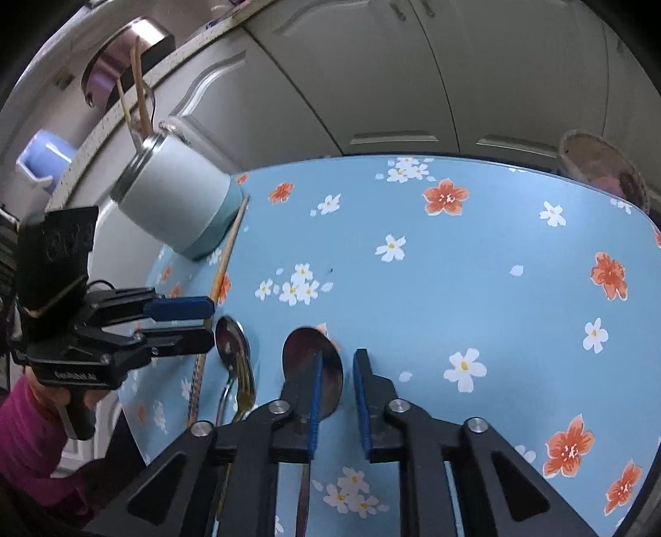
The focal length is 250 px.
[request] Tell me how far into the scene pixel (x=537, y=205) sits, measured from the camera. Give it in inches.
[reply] 4.3 inches
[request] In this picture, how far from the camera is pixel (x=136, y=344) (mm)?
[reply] 114 millimetres
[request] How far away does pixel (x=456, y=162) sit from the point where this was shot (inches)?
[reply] 5.7 inches
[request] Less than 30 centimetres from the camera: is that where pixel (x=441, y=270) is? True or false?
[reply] True
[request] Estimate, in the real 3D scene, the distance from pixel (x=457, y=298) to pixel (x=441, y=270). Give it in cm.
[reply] 1.8 centimetres
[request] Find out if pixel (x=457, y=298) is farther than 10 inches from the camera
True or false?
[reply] False
